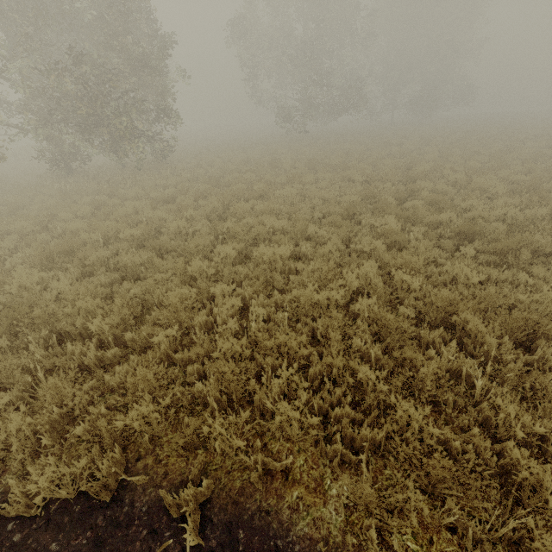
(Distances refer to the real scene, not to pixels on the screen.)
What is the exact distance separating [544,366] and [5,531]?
6.48m

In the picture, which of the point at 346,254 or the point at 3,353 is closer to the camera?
the point at 3,353

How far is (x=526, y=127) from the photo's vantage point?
87.9 ft

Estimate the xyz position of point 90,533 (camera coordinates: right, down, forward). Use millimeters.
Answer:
(-1811, 2509, 2689)

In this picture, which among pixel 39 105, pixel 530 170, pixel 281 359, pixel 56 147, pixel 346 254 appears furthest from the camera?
pixel 56 147

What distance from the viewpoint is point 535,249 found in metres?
6.23

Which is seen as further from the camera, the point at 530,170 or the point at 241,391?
the point at 530,170

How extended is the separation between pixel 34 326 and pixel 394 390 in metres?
5.87

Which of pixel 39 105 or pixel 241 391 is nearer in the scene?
pixel 241 391

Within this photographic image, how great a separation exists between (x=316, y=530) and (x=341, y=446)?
75cm

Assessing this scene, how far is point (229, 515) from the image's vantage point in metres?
2.74

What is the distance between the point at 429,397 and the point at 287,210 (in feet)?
24.1

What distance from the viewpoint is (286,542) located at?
2.54 metres

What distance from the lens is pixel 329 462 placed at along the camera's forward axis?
10.1 ft

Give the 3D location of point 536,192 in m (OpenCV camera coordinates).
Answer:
(8.12, -2.59, 8.59)

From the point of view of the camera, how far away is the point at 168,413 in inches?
146

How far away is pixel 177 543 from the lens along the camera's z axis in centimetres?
259

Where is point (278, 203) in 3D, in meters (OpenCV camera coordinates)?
(0.08, -2.58, 9.90)

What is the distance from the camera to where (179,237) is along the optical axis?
8.47 metres

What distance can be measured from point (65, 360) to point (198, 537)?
10.8 feet

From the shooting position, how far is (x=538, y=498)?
102 inches

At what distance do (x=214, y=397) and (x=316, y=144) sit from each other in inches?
977

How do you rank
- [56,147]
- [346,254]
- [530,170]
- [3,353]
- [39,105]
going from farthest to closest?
[56,147], [39,105], [530,170], [346,254], [3,353]
